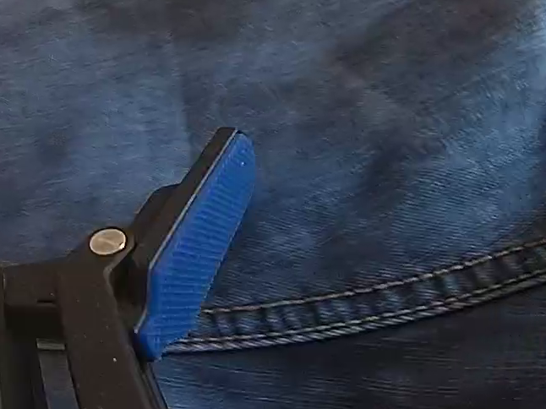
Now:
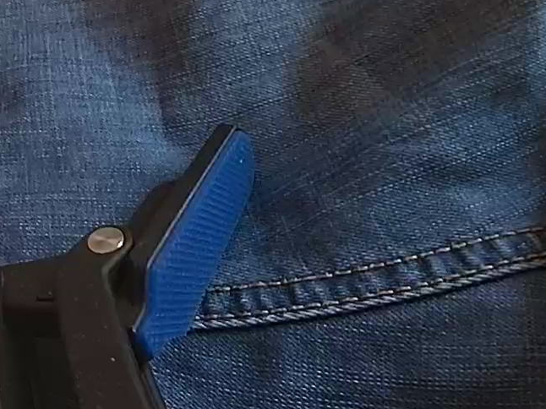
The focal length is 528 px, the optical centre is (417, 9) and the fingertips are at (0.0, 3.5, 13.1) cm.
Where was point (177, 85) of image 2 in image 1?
[204, 124]
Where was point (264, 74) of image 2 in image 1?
[283, 104]
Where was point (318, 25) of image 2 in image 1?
[332, 54]
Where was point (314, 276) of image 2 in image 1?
[336, 294]
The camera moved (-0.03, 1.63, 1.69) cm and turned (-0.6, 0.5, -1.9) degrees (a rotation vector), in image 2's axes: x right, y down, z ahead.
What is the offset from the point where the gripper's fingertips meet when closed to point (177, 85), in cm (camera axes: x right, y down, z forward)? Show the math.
Same point in image 1: (204, 124)
Lens distortion: too large to triangulate
Depth ~ 12.1 cm
Right of the camera ~ -6.0 cm
Down from the camera ~ 1.9 cm
Offset = (right, down, depth) - fingertips = (-6.0, 1.9, 12.1) - (0.0, 3.5, 13.1) = (-6.0, -1.6, -1.0) cm
Would closing now pinch that exact spot? no
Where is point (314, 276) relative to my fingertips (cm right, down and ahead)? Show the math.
Same point in image 1: (336, 294)
Lens distortion: too large to triangulate
Depth ~ 9.8 cm
Right of the camera ~ -2.1 cm
Down from the camera ~ 5.6 cm
Offset = (right, down, depth) - fingertips = (-2.1, 5.6, 9.8) - (0.0, 3.5, 13.1) = (-2.1, 2.1, -3.3) cm
Would closing now pinch that exact spot? maybe
